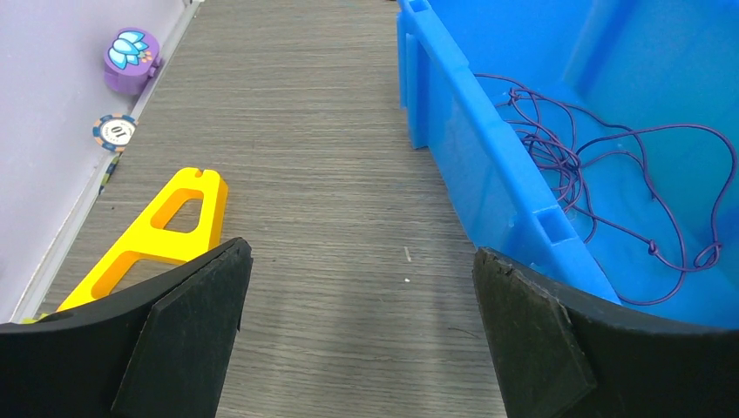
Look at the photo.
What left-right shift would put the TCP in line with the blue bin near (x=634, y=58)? I'd say 0.172 m to the right.
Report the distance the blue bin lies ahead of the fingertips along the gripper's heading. It's 0.143 m.
